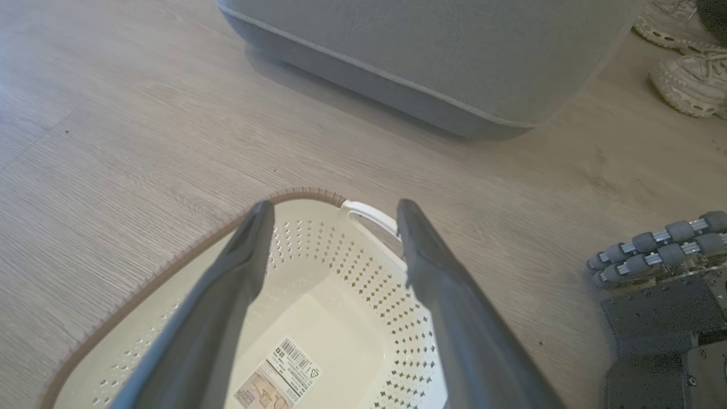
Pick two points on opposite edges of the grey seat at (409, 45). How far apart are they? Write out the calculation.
Real size ≈ 52.3 cm
Edges: (254, 45), (616, 45)
Size in the image = 616 - 254 = 362 px
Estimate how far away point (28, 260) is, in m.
0.38
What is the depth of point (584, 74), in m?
0.37
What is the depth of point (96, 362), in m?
0.24
